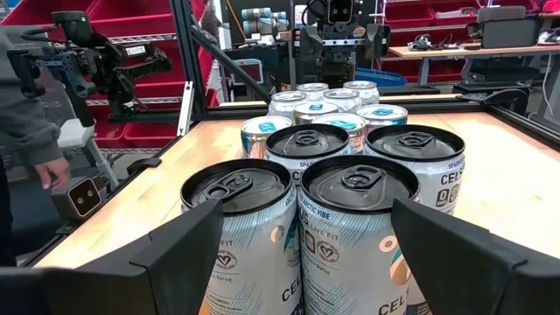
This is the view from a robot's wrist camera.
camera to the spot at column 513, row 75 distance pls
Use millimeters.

Looking through the camera, the spot at column 513, row 75 is about 2391 mm away.

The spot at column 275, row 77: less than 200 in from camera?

Yep.

